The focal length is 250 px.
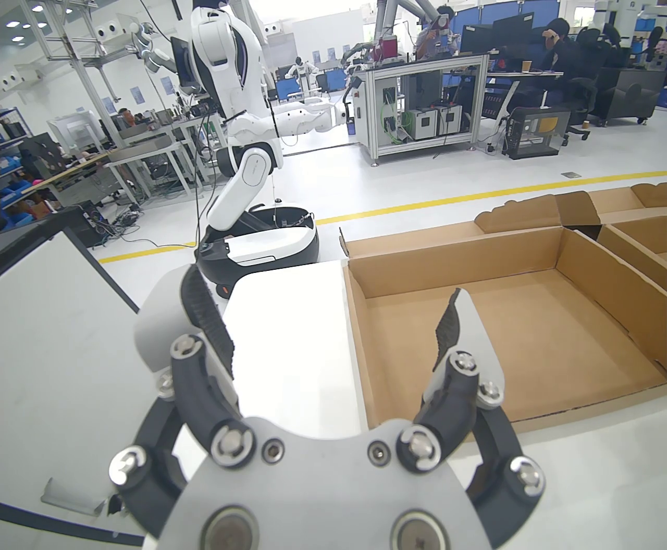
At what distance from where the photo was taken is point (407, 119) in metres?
2.740

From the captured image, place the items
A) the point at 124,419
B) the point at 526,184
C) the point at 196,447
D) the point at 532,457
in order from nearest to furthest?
1. the point at 532,457
2. the point at 196,447
3. the point at 124,419
4. the point at 526,184

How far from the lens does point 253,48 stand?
0.948 meters

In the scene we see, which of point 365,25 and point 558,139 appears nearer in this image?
point 558,139

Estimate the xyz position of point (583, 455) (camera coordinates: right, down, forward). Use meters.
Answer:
(0.225, 0.154, 0.191)

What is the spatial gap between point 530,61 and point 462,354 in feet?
11.037

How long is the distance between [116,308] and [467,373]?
0.601 metres

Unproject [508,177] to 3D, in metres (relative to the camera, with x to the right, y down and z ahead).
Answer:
(1.625, -0.894, 2.142)

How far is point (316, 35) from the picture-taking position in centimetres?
403.7

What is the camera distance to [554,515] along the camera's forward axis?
0.167m

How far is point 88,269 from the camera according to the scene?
433 mm

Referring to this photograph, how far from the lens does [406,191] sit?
88.56 inches

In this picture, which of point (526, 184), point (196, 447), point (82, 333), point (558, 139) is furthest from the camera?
point (558, 139)

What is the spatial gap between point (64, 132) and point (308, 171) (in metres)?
2.971

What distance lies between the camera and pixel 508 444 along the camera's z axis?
6.7cm

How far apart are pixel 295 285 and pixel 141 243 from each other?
266.4 cm

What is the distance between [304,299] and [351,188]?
2309 millimetres

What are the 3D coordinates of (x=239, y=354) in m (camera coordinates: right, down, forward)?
(-0.122, 0.108, 0.350)

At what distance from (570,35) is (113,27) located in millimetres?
5633

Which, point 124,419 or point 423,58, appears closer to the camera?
point 124,419

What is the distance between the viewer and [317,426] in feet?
0.874

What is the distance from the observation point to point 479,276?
36.6cm

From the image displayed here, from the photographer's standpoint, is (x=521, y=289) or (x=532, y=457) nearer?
(x=532, y=457)
